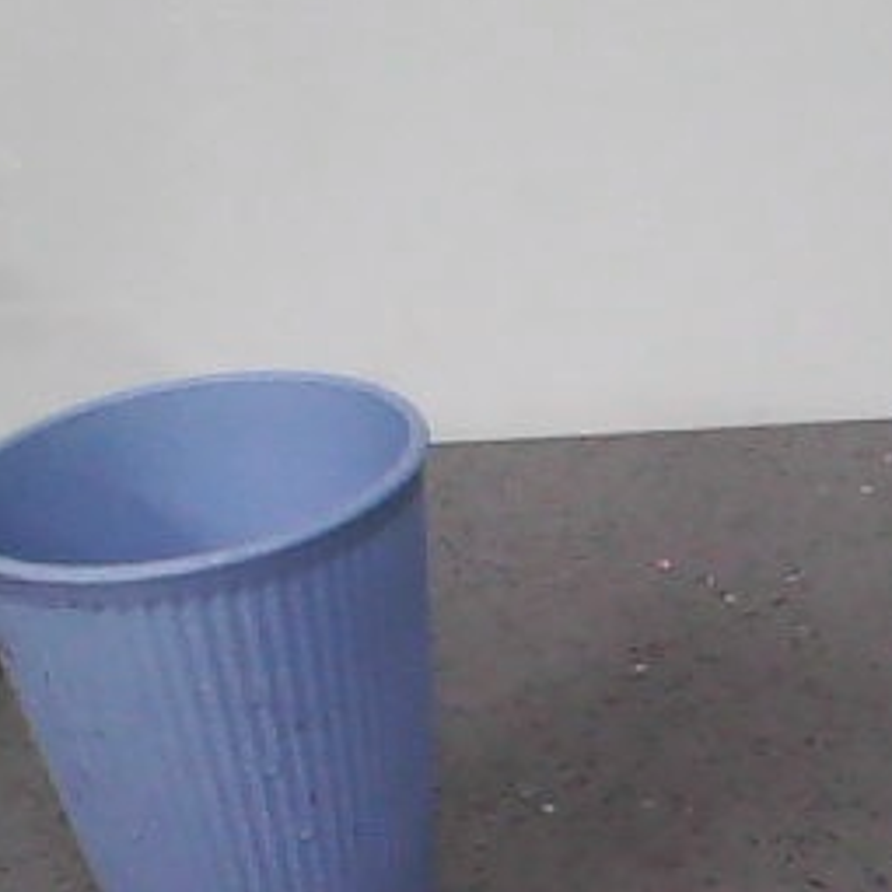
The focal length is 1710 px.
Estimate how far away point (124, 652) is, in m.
0.260
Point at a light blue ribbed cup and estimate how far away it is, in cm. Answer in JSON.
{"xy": [152, 526], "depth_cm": 32.8}
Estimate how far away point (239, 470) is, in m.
0.328
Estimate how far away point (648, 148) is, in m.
0.509
